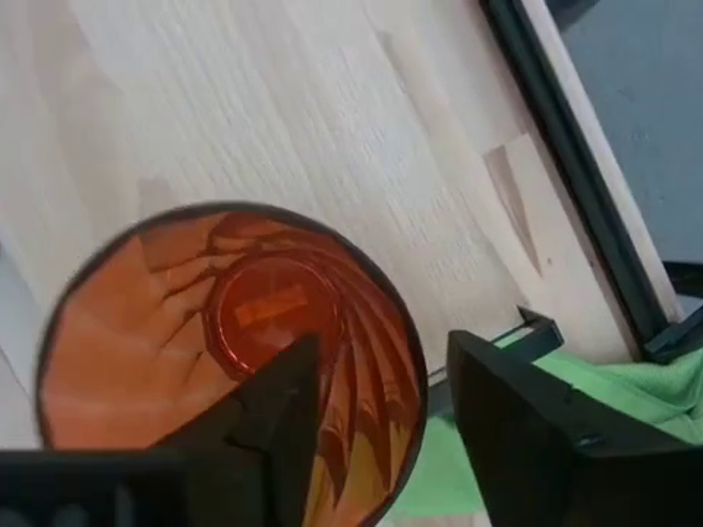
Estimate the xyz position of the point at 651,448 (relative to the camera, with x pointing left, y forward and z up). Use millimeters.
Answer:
(-36, 57, -22)

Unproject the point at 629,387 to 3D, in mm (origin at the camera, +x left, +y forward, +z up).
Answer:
(-211, 364, -94)

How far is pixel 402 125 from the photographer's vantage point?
0.735 ft

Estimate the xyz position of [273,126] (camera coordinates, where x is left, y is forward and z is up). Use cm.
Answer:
(3.6, 21.9, 6.3)

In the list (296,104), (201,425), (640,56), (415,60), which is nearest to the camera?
(201,425)

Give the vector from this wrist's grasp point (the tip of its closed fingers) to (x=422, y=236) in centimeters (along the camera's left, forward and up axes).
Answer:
(-2.6, 11.8, 3.2)

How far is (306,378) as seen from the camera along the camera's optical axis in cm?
8.1

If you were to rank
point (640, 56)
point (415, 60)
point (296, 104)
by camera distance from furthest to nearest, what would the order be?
1. point (640, 56)
2. point (415, 60)
3. point (296, 104)

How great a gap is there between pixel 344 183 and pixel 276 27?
7.8cm

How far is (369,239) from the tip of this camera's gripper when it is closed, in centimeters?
12.0

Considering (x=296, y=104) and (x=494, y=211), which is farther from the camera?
(x=494, y=211)

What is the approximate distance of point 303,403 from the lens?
79mm

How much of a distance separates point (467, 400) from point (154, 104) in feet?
0.64

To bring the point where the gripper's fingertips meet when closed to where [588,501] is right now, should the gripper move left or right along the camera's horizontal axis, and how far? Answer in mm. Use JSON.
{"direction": "right", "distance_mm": 21}

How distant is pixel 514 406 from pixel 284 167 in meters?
0.17

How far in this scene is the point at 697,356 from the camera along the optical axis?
14.23 inches

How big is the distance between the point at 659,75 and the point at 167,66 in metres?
1.44

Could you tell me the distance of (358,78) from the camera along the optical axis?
0.727 ft

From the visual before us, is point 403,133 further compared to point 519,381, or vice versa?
point 403,133

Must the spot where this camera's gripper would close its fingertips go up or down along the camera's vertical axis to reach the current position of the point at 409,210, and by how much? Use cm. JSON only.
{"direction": "up", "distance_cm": 4.4}

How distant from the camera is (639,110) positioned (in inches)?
49.94

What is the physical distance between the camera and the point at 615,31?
4.107 feet

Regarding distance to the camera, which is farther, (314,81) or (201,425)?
(314,81)

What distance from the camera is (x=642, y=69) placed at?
49.73 inches

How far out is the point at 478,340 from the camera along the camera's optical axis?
99 millimetres

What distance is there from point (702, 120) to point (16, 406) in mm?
1595

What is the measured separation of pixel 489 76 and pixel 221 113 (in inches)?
9.42
